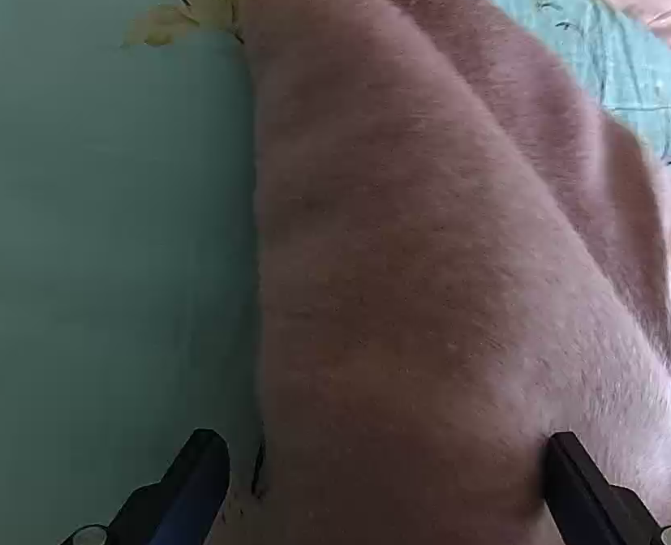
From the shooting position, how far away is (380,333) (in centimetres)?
10.1

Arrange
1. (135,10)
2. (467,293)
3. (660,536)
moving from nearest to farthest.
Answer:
(660,536) < (467,293) < (135,10)

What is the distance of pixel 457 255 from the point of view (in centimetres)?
10.5

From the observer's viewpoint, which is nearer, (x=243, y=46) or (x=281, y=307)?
(x=281, y=307)

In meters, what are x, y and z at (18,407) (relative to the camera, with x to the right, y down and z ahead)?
(-0.086, 0.034, 0.112)

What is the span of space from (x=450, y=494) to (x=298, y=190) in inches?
3.01

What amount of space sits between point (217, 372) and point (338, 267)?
0.177 feet

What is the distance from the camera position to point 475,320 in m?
0.100

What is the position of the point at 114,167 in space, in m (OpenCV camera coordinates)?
(-0.064, -0.031, 0.133)

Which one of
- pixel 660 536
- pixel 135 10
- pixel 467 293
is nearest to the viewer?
pixel 660 536

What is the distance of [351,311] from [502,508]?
0.051 metres

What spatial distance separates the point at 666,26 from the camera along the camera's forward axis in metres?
0.318

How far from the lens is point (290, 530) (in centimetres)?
9.7

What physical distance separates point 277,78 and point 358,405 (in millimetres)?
92

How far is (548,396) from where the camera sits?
0.334 feet

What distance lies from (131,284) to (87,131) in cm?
4.7

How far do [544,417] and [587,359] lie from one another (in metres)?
0.022

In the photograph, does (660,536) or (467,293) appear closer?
(660,536)

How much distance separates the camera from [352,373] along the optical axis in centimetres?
9.9

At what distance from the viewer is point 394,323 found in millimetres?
101

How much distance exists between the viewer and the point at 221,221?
14.7 centimetres

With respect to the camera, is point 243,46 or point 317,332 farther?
point 243,46

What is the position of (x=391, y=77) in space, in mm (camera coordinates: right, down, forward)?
(13, -49, 120)
